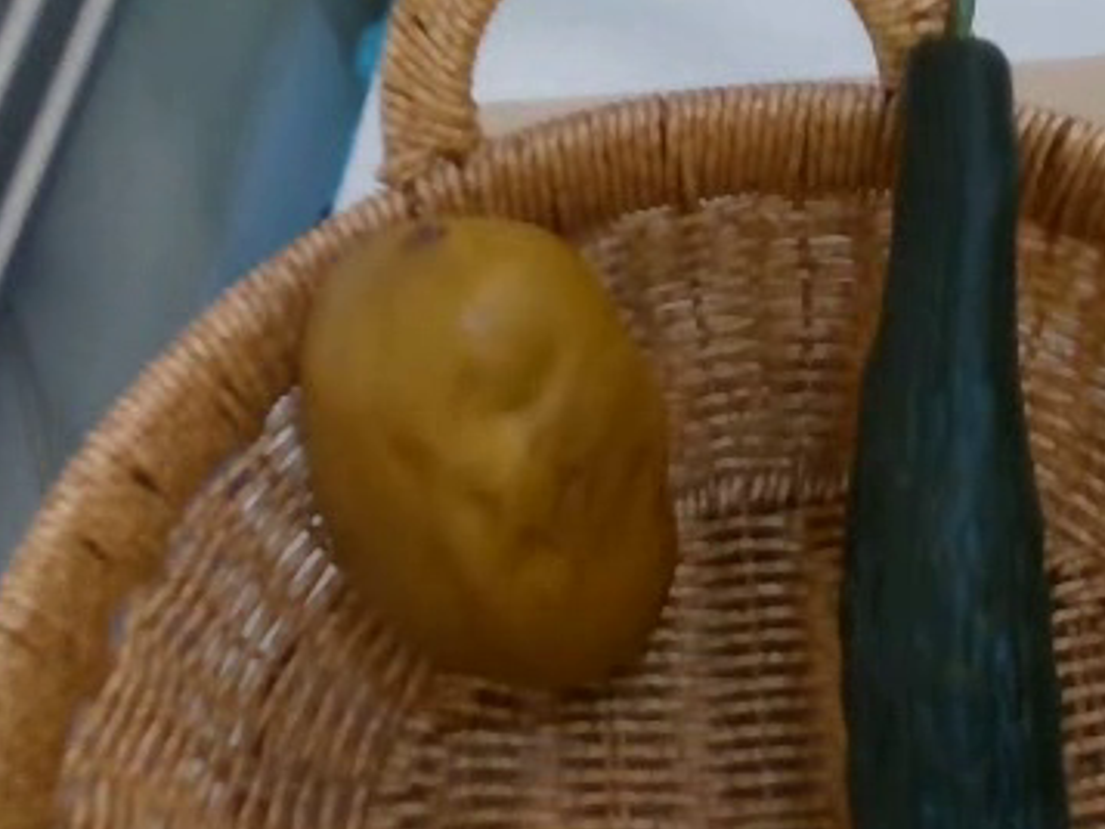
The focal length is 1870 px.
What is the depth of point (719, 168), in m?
0.349
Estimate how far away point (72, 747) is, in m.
0.322
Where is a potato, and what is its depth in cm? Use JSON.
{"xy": [487, 450], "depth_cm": 30.7}
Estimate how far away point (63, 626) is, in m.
0.319
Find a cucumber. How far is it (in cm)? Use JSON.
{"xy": [951, 641], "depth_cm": 29.5}
